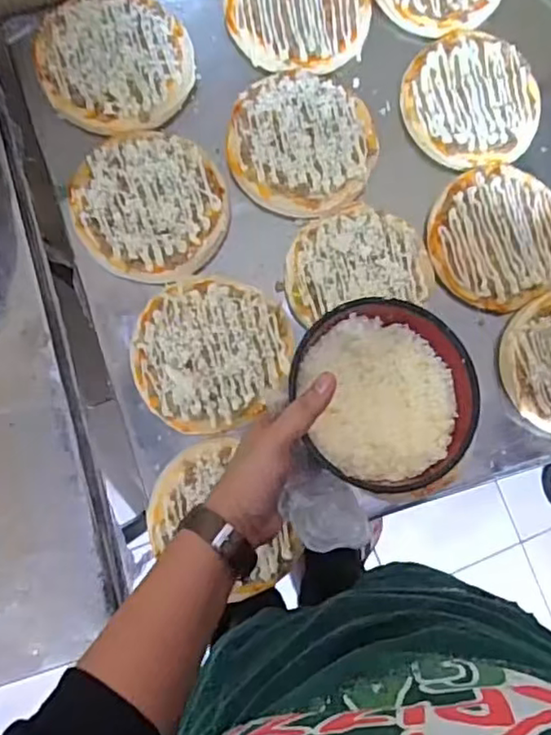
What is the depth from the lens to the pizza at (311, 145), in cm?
62.8
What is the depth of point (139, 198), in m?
0.598
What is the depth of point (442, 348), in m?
0.449
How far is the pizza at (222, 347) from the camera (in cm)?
59.3
